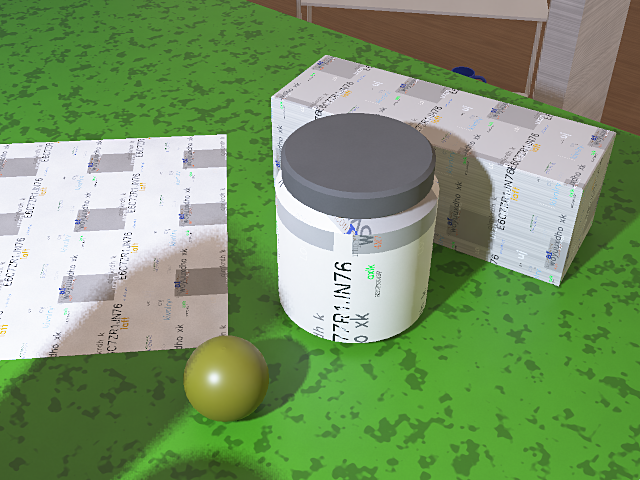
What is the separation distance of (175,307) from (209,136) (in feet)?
0.582

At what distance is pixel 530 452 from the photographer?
1.236ft

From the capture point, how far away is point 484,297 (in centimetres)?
45.8

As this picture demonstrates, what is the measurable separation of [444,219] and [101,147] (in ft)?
0.824

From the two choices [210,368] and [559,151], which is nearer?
[210,368]

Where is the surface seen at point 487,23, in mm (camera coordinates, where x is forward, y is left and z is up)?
(2798, -570, 737)

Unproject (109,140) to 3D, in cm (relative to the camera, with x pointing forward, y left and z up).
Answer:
(58.4, 14.9, 7.1)

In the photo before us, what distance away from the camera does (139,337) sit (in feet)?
1.417

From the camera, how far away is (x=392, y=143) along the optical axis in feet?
1.317

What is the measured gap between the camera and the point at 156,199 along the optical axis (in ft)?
1.733

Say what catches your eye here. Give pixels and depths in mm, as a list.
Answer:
- ball [226, 378]: 365 mm
- jar [355, 226]: 378 mm

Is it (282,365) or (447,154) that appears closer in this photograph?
(282,365)

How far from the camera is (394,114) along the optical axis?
18.93 inches

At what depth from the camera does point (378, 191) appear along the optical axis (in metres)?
0.370

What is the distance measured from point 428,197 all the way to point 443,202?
0.082 m

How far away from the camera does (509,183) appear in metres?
0.444

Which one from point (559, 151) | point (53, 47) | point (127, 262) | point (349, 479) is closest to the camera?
point (349, 479)

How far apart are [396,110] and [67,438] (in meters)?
0.256
